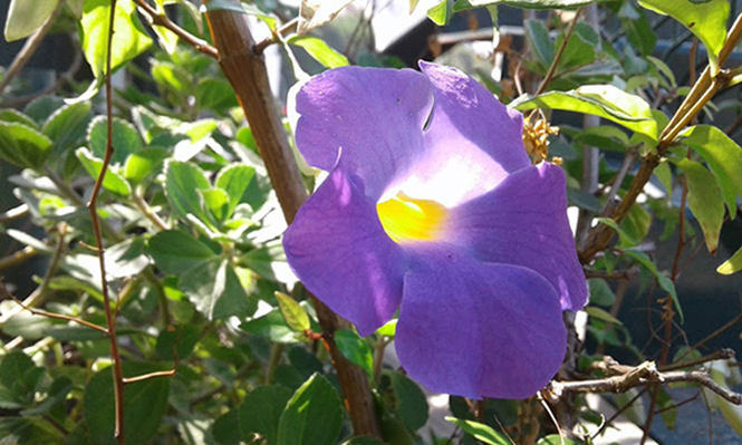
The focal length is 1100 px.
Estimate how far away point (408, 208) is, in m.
0.230
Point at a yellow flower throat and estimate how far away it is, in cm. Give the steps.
Location: (412, 219)
Opposite edges: (378, 215), (444, 221)
Apparent span = sqrt((444 - 378)**2 + (221 - 215)**2) = 66 px
Real span ~ 1.4 cm
Distance = focal length * real span / apparent span = 1100 * 1.4 / 66 = 23.3 cm
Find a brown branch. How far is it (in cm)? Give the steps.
Location: (283, 181)
Opposite edges: (223, 10), (374, 435)
Apparent span = sqrt((374 - 223)**2 + (435 - 10)**2) = 451 px
Real span ~ 10.7 cm
Distance = focal length * real span / apparent span = 1100 * 10.7 / 451 = 26.1 cm
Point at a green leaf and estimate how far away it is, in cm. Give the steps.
Location: (597, 106)
Opposite edges: (510, 103), (653, 117)
Apparent span = sqrt((653 - 510)**2 + (117 - 103)**2) = 144 px
Real span ~ 3.0 cm
Distance = focal length * real span / apparent span = 1100 * 3.0 / 144 = 22.9 cm
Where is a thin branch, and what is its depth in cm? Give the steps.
Location: (558, 54)
Opposite edges: (537, 95), (581, 8)
Apparent span = sqrt((581 - 537)**2 + (95 - 8)**2) = 97 px
Real span ~ 2.6 cm
Distance = focal length * real span / apparent span = 1100 * 2.6 / 97 = 29.5 cm
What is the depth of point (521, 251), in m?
0.216
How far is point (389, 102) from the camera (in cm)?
20.7
